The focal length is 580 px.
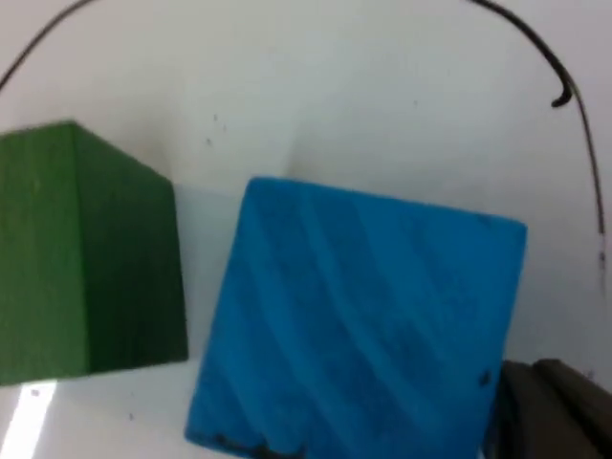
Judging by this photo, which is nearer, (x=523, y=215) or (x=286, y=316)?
(x=286, y=316)

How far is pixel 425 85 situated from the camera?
15.8cm

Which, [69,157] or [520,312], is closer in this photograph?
[69,157]

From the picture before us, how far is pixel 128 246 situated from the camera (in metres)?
0.129

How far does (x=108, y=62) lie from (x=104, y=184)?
0.216ft

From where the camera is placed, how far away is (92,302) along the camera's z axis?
0.110 meters

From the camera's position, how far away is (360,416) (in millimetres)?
96

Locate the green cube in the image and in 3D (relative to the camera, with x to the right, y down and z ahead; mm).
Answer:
(86, 248), at (-41, 0, 111)

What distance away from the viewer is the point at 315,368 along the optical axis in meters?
0.098

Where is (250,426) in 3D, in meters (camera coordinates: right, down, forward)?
(-0.009, 0.030, 0.098)

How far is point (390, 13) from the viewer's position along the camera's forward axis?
16.3 cm

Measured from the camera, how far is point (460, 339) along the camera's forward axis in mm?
97

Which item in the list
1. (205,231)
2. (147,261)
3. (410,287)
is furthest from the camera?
(205,231)

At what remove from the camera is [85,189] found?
0.114 metres

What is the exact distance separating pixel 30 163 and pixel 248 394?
6.2 centimetres

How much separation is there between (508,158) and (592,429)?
8.1 centimetres

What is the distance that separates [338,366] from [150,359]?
52mm

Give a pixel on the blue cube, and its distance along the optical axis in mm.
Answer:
[354,326], 99 mm

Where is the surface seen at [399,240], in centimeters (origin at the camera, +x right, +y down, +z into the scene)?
(1.6, -0.1, 10.1)
